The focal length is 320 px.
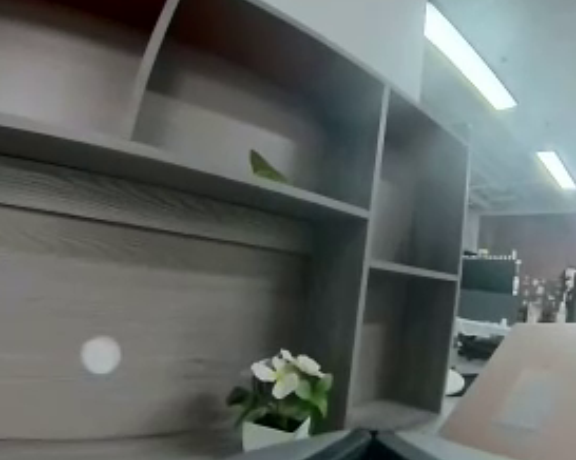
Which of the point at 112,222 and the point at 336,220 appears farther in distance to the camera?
the point at 336,220

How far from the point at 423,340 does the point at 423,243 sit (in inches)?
8.10

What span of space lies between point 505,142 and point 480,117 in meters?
0.630

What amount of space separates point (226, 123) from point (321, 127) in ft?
0.551

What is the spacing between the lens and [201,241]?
445mm

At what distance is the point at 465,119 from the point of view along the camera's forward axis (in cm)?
301.9

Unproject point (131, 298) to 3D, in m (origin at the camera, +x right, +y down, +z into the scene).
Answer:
(-0.201, 0.082, 0.398)

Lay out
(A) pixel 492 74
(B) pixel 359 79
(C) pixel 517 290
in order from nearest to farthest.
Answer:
1. (B) pixel 359 79
2. (A) pixel 492 74
3. (C) pixel 517 290

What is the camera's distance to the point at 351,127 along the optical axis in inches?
19.84

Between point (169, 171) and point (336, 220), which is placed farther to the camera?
point (336, 220)

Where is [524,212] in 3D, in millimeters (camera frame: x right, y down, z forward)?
(3695, -404, 4207)

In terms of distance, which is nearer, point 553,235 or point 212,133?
point 212,133

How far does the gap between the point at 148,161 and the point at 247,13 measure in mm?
222

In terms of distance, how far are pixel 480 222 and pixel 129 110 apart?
222.27 inches

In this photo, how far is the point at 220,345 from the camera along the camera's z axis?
17.69 inches

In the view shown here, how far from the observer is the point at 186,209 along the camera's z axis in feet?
1.396

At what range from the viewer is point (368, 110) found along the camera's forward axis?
1.553ft

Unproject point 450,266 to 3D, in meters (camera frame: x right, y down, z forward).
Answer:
(0.311, 0.066, 0.559)

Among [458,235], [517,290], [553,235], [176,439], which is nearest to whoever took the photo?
[176,439]

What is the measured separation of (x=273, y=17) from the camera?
37.2cm

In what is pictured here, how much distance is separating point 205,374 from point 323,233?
279mm

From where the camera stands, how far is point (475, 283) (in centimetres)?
223.7

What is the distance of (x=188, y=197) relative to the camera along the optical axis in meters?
0.425
